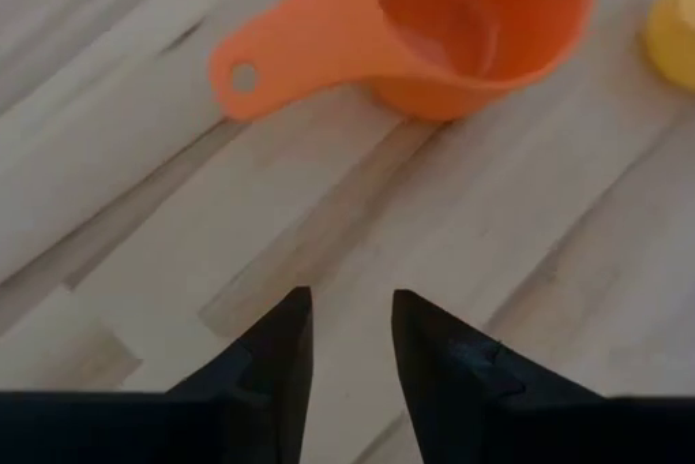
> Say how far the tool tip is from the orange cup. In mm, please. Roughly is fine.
around 150 millimetres
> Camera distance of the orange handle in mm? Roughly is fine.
around 151 millimetres
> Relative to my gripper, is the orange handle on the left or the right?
left
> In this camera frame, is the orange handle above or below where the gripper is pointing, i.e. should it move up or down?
up
